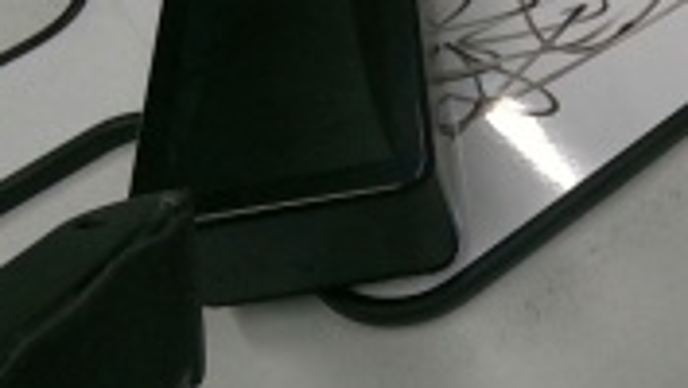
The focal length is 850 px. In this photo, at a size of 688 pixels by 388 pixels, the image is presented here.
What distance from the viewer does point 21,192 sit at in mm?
191

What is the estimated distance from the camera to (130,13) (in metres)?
0.219

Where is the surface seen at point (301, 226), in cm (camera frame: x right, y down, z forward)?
(-0.6, 0.5, 13.6)

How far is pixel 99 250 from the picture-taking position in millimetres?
79

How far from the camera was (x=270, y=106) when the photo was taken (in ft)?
0.477

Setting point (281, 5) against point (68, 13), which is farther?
point (68, 13)

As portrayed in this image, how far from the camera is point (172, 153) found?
0.145 meters

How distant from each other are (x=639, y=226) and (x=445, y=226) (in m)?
0.038

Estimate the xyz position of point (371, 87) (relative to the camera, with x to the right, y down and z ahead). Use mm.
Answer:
(5, -18, 142)

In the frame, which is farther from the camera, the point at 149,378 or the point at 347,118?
the point at 347,118

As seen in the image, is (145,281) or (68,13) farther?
(68,13)

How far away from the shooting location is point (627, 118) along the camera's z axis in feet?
0.528

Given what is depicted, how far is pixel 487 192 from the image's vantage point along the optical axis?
16.0cm

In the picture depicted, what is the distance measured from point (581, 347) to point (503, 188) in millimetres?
35

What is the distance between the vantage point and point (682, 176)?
0.502 ft

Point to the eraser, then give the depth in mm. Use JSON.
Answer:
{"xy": [285, 21], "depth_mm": 158}

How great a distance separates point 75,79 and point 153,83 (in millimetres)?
59

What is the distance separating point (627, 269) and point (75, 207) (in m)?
0.111
